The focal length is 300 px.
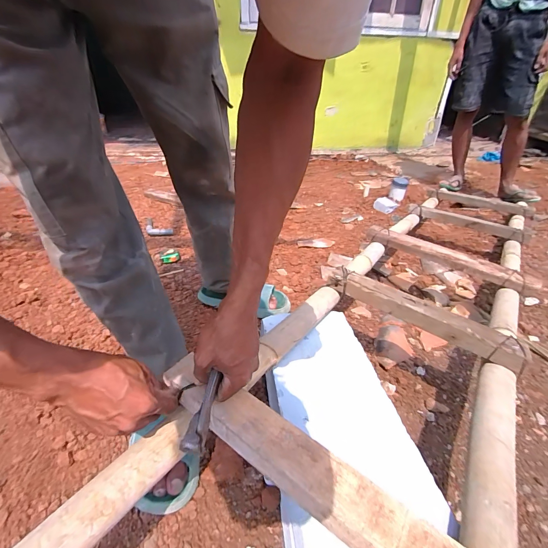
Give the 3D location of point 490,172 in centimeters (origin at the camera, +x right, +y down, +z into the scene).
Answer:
(167.7, -78.4, 233.0)

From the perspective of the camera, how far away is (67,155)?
0.366m

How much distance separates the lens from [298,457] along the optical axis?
339 millimetres

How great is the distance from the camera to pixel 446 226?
1522 millimetres

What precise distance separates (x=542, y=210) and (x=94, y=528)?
87.25 inches

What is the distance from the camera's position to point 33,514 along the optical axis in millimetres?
487

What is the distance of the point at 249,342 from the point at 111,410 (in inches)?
6.17

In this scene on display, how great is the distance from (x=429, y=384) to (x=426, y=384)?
12 mm

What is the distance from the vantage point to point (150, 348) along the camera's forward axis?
0.532 m

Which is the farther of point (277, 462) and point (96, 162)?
point (96, 162)

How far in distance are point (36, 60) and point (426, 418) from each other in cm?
88.9

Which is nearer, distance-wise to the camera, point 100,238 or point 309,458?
point 309,458

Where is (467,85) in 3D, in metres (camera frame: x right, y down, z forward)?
(1.008, -0.982, 1.568)

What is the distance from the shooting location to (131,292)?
48.5 cm

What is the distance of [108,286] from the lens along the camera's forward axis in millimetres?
460

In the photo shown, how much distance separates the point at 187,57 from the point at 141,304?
392 mm

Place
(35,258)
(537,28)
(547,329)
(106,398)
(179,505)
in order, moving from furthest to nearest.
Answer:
(537,28) > (35,258) > (547,329) > (179,505) > (106,398)

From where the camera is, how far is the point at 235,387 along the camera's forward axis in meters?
0.352

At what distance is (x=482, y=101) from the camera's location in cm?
163.5

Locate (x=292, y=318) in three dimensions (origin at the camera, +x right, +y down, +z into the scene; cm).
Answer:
(3.8, 9.0, 61.8)

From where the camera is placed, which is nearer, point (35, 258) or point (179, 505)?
point (179, 505)

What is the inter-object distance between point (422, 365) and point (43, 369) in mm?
808

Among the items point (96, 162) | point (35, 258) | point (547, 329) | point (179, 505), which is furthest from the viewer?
point (35, 258)
